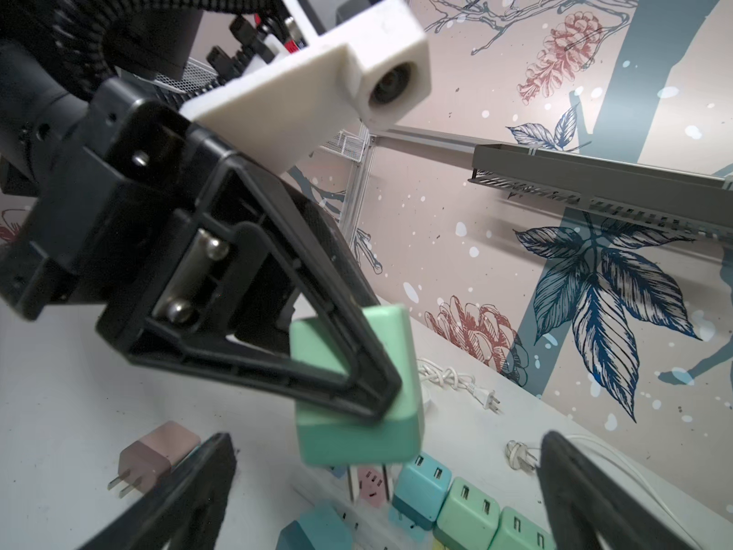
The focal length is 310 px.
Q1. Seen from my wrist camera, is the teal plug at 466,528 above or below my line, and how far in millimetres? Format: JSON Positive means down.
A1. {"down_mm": 194}

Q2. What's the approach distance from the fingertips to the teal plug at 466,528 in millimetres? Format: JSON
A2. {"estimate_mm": 70}

